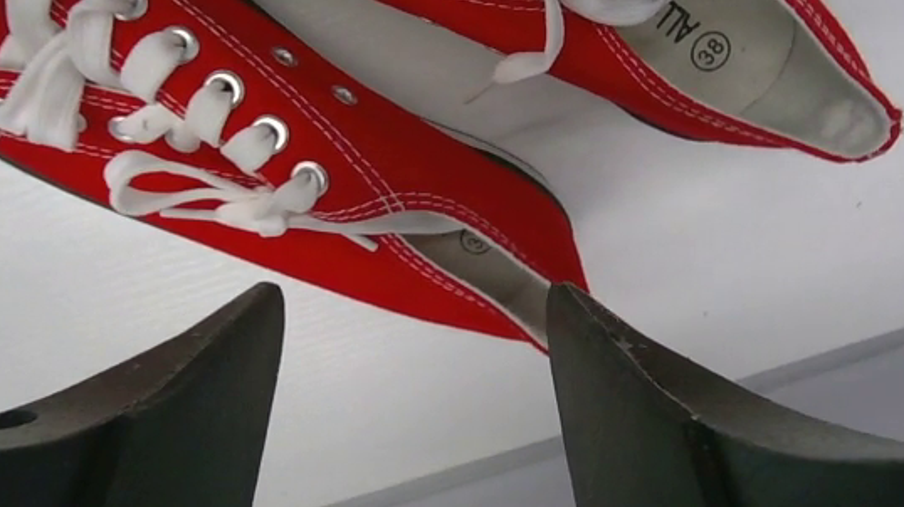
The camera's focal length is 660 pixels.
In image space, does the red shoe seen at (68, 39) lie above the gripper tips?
yes
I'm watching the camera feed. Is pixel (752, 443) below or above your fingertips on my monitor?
below
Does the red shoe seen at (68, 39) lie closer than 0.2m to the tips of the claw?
yes
